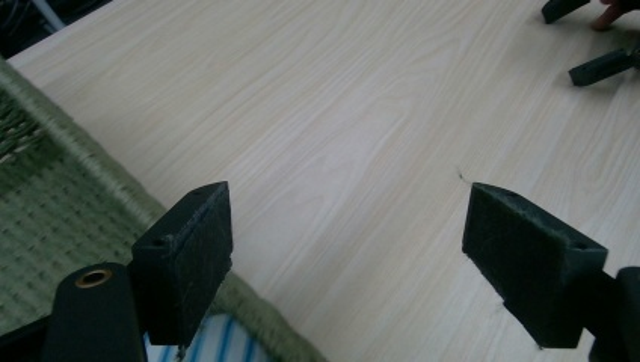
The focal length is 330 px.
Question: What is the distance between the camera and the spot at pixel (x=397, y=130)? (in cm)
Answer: 29.3 cm

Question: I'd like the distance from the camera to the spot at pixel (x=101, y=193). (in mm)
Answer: 262 mm

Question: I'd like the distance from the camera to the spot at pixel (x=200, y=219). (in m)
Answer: 0.078 m

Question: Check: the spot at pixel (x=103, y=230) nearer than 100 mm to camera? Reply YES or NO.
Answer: NO

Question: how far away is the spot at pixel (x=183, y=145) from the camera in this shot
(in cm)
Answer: 28.9 cm

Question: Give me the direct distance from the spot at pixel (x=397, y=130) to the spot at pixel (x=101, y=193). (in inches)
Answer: 10.0 in

